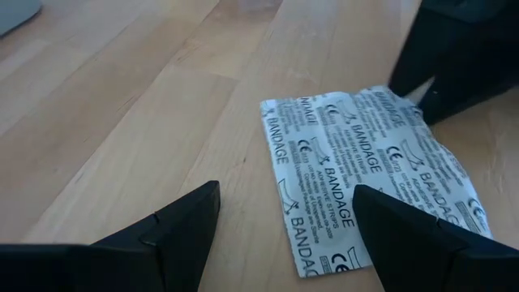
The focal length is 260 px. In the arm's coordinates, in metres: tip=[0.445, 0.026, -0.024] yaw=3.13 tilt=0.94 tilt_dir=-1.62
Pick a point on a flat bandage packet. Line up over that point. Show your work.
Flat bandage packet: pixel (336, 166)
Where the gripper would land: (286, 194)
Offset right in the image ≈ 0.018 m
Offset up in the image ≈ 0.005 m
Image right, in the arm's axes = (cos(yaw), sin(yaw)) = (cos(3.13), sin(3.13)) = (-1.000, 0.012)
Image up, in the arm's axes = (-sin(yaw), cos(yaw)) = (-0.012, -1.000)
Move = offset right × image right + offset up × image up = 0.018 × (-1.000, 0.012) + 0.005 × (-0.012, -1.000) = (-0.018, -0.005) m
Goal = tip + move = (0.445, 0.026) + (-0.018, -0.005) = (0.427, 0.021) m
Distance to move = √((-0.018)² + (-0.005)²) = 0.019 m
Lined up already (within 0.02 m)? 0.019 < 0.02, so yes
